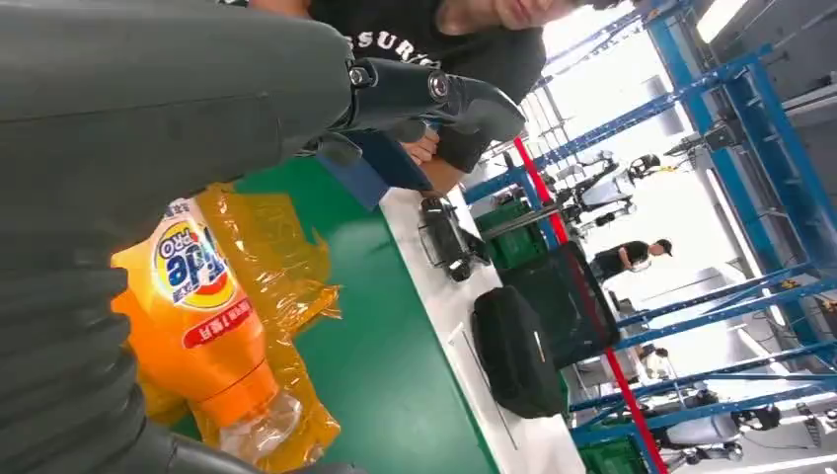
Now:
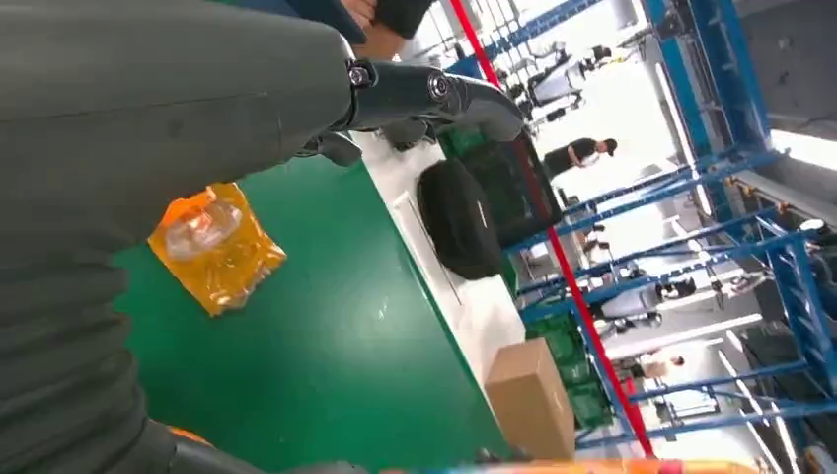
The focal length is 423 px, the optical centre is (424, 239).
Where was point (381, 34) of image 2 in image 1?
[442, 165]
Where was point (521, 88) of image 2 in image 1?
[569, 193]
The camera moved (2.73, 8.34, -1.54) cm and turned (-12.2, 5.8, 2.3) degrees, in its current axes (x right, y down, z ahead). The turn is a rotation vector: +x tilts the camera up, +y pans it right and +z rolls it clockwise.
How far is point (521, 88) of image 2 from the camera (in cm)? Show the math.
Same point in image 1: (569, 193)
Lens distortion: small
With the camera's turn undone = (569, 193) rotated by (12.2, -5.8, -2.3) degrees = (524, 96)
Disparity in y = 96 - 88 = 8 px, too small to triangulate
Estimated depth ≈ 362.2 cm
